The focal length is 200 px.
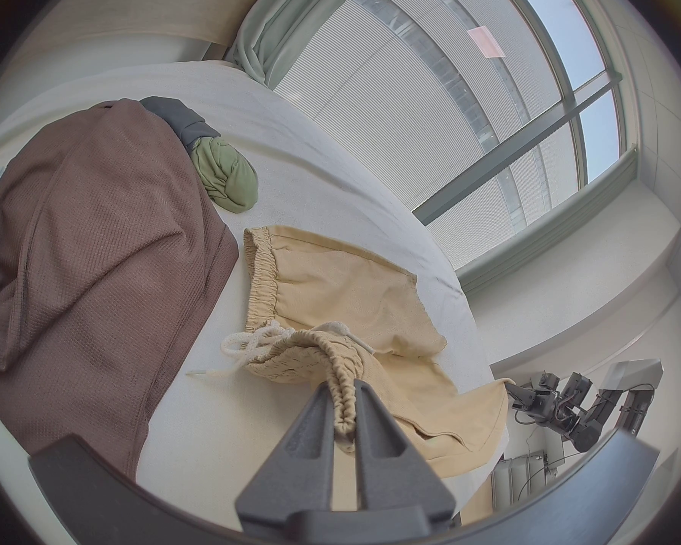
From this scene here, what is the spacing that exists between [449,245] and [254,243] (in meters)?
1.748

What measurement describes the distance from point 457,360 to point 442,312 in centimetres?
17.2

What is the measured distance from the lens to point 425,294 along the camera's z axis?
60.0 centimetres

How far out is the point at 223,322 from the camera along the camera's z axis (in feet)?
0.570

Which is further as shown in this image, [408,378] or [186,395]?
[408,378]

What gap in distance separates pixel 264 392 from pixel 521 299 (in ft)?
7.262

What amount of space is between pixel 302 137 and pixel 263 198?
1.451 ft

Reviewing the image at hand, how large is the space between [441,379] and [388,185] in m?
1.287

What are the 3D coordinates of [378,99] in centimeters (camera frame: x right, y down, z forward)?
(21.6, -98.4, 89.5)

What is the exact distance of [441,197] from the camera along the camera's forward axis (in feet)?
4.353

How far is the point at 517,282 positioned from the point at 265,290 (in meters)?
2.252

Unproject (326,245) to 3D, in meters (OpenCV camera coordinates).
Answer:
(-0.024, -0.046, 0.327)

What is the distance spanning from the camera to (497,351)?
1.466 meters

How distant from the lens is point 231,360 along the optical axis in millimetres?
160

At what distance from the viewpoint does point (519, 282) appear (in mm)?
1511

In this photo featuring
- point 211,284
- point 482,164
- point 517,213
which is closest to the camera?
point 211,284

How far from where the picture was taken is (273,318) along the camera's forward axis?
0.192 metres

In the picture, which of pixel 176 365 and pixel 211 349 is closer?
pixel 176 365

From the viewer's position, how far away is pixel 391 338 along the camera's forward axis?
0.904ft

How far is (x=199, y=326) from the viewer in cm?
15.2

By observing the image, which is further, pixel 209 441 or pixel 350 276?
pixel 350 276

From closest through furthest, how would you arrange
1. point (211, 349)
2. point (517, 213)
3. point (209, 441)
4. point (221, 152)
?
point (209, 441)
point (211, 349)
point (221, 152)
point (517, 213)

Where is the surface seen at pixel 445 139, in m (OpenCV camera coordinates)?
(0.683, -0.878, 1.053)
